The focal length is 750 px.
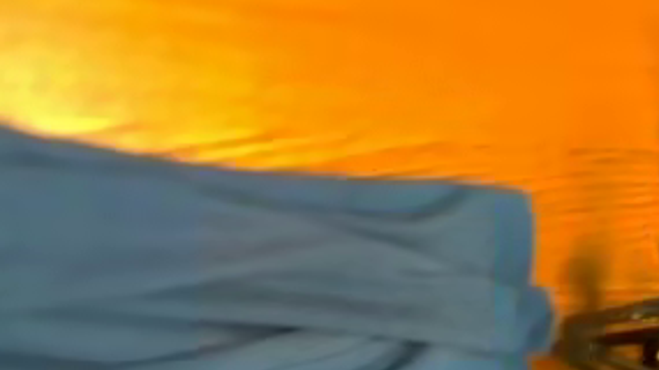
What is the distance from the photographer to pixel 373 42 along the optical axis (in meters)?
0.58

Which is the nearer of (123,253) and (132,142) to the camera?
(123,253)

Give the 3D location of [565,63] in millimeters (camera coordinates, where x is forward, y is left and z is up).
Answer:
(728, -209, 110)

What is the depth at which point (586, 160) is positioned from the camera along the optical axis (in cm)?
71.3

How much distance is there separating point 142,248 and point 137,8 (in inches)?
6.14

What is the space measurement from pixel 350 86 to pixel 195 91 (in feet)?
0.43

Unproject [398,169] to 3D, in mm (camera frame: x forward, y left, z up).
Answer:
(568, -48, 11)

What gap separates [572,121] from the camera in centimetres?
71.4

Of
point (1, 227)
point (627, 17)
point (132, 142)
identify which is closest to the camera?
point (1, 227)

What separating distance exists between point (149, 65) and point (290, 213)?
0.422 ft

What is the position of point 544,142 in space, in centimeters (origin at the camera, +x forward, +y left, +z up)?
(68.2, -17.9, 3.7)

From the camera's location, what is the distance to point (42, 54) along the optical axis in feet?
1.36

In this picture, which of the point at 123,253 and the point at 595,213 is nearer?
the point at 123,253

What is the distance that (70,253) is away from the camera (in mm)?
383

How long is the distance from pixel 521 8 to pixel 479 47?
3.01 inches

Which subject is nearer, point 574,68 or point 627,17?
point 574,68

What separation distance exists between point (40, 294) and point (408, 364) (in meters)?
0.24

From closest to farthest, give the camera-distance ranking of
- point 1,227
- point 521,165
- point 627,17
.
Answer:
point 1,227 → point 521,165 → point 627,17

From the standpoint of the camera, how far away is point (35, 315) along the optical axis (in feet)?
1.19

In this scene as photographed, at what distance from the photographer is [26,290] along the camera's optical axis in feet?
1.19

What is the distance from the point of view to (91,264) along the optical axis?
0.39 m

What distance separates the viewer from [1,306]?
35.2 cm

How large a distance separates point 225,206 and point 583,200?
0.37m
